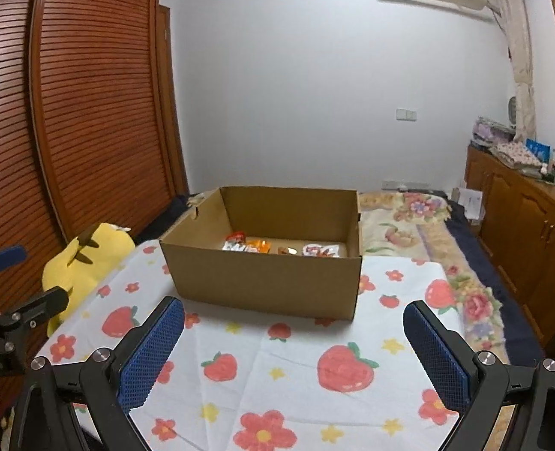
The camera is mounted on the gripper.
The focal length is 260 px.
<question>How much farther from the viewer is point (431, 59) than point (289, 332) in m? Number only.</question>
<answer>1.11</answer>
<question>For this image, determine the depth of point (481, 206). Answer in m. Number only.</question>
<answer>1.53</answer>
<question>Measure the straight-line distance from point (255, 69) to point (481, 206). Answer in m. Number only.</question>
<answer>2.06</answer>
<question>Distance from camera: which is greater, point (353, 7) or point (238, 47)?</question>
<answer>point (238, 47)</answer>
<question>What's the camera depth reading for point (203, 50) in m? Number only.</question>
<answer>1.84</answer>
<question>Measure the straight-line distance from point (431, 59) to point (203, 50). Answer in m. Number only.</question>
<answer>1.88</answer>
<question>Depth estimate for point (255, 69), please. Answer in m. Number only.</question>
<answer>1.86</answer>
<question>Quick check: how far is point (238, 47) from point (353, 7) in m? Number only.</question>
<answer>0.98</answer>
